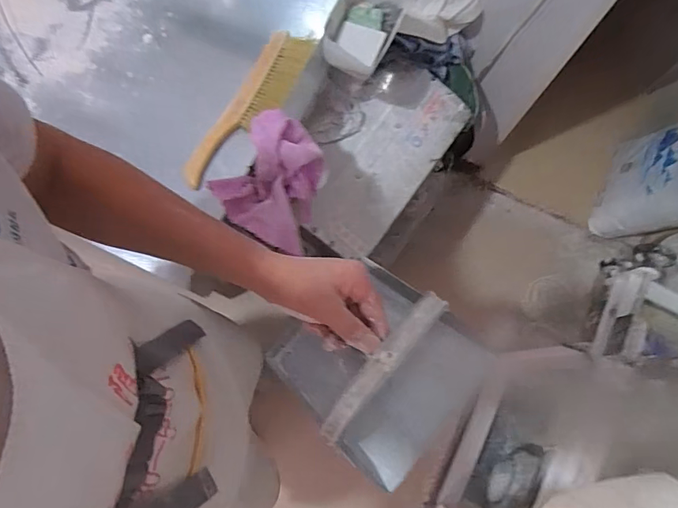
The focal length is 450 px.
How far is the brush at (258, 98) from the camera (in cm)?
79.7
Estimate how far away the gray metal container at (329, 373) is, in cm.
49.6
